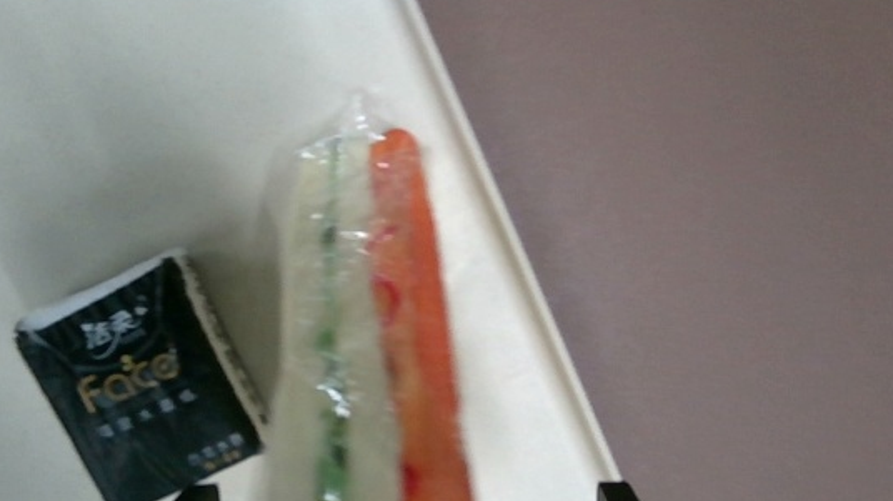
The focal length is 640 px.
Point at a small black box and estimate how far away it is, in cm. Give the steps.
Location: (142, 383)
Endpoints: (62, 425), (226, 343)
Apparent size = √((226 − 62)² + (425 − 343)²) = 183 px
Real size ≈ 5.5 cm
Distance = focal length × real size / apparent size = 640 × 5.5 / 183 = 19.2 cm
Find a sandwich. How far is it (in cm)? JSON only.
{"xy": [367, 370], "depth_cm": 19.2}
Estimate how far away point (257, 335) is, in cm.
23.5
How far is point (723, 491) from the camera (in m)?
0.276
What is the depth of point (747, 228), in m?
0.266
